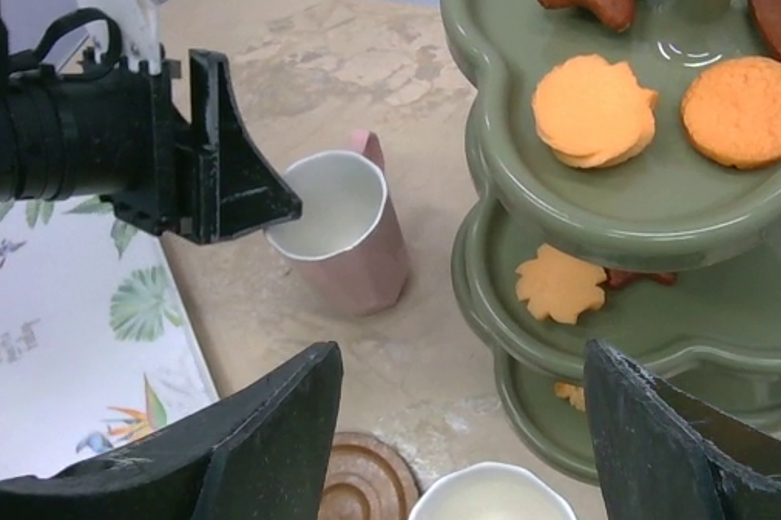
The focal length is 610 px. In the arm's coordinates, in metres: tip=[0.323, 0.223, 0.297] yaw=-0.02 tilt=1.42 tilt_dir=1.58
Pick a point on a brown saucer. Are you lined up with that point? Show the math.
Brown saucer: at (371, 489)
Where the gripper would land if lowered vertically: (510, 493)
Offset right in the image: about -0.101 m
Offset up in the image: about 0.028 m
Image right, in the arm's axes = (cos(yaw), sin(yaw)) = (cos(-0.02), sin(-0.02)) = (1.000, -0.020)
Image up, in the arm's axes = (-sin(yaw), cos(yaw)) = (0.020, 1.000)
Move = offset right * image right + offset up * image up = -0.101 * (1.000, -0.020) + 0.028 * (0.020, 1.000) = (-0.100, 0.030) m
New position = tip + move = (0.323, 0.223) + (-0.100, 0.030) = (0.223, 0.253) m
Length of the move = sqrt((-0.100)^2 + 0.030^2) = 0.104 m
Lined up (within 0.02 m)? 0.104 >= 0.02, so no
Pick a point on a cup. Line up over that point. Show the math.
Cup: at (357, 258)
Where the gripper would land if lowered vertically: (510, 493)
Offset right in the image: about -0.093 m
Offset up in the image: about 0.149 m
Image right, in the arm's axes = (cos(yaw), sin(yaw)) = (cos(-0.02), sin(-0.02)) = (1.000, -0.020)
Image up, in the arm's axes = (-sin(yaw), cos(yaw)) = (0.020, 1.000)
Move = offset right * image right + offset up * image up = -0.093 * (1.000, -0.020) + 0.149 * (0.020, 1.000) = (-0.090, 0.151) m
New position = tip + move = (0.323, 0.223) + (-0.090, 0.151) = (0.233, 0.374) m
Length of the move = sqrt((-0.090)^2 + 0.151^2) = 0.176 m
Lined up to begin with (within 0.02 m)? 0.176 >= 0.02, so no
